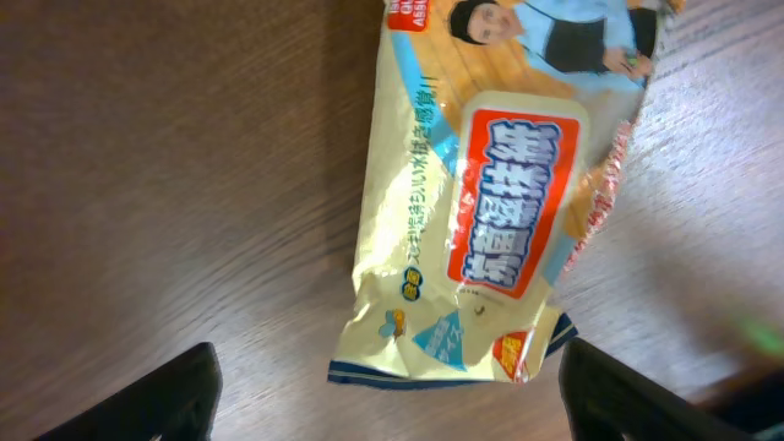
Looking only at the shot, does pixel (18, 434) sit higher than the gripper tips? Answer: no
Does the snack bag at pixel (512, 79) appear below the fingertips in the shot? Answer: no
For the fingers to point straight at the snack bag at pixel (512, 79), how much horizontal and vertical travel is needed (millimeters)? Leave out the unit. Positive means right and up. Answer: 48, 54
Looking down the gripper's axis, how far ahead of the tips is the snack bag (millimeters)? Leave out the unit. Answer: 95
